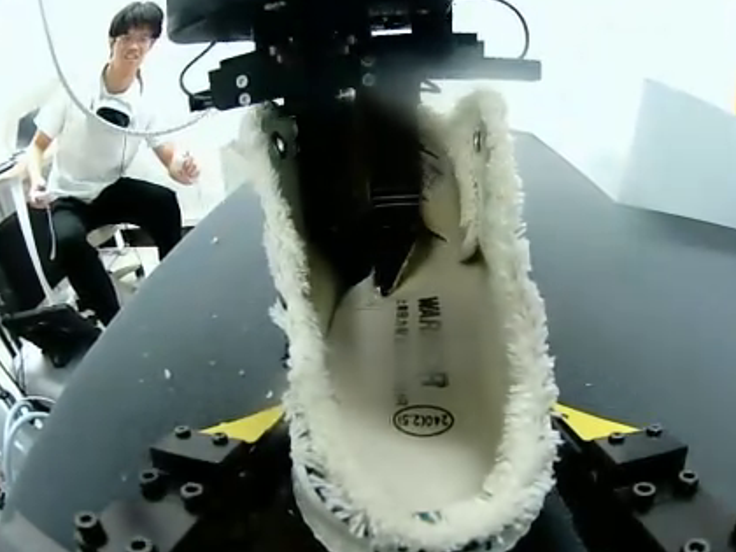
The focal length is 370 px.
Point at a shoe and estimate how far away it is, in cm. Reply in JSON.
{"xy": [409, 312], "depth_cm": 14.3}
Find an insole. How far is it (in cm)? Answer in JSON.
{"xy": [416, 354], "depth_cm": 12.8}
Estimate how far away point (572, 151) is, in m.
0.467
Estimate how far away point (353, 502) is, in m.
0.063
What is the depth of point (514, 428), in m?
0.078
